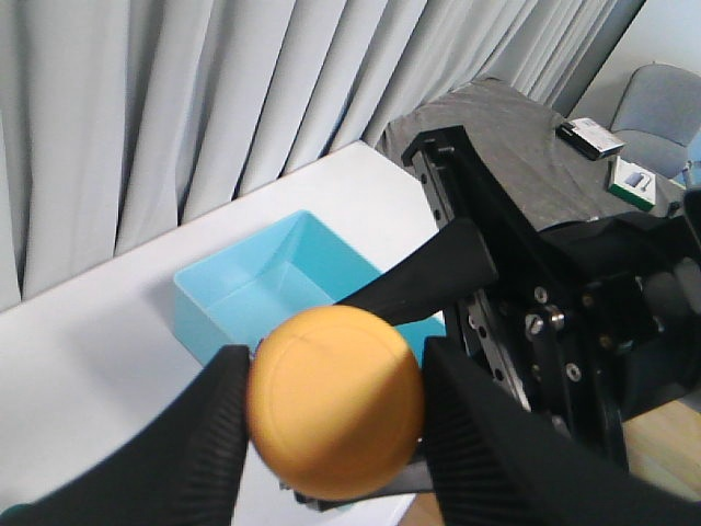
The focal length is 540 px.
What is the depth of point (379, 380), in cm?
10.9
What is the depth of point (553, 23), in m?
1.625
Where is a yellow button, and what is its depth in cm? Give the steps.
Pixel: (336, 391)
Opposite edges: (335, 306), (335, 499)
Span in pixels = 499 − 306 = 193 px
Real span ≈ 3.7 cm
Depth = focal length × real span / span in pixels = 540 × 3.7 / 193 = 10.4 cm
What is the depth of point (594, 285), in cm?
16.1
